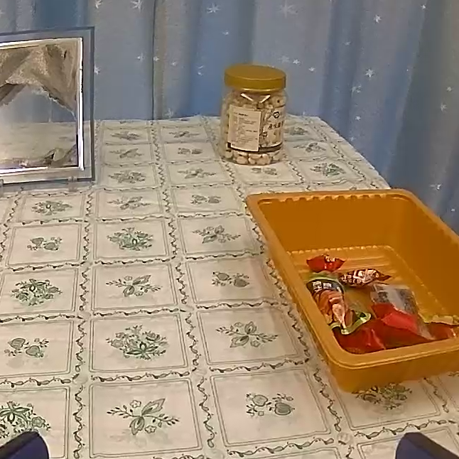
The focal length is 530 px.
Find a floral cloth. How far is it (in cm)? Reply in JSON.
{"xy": [123, 318], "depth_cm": 49.4}
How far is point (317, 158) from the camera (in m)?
0.817
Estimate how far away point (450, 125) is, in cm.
103.8
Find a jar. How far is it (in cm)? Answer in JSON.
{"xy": [254, 100], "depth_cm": 73.2}
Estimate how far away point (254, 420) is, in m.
0.405
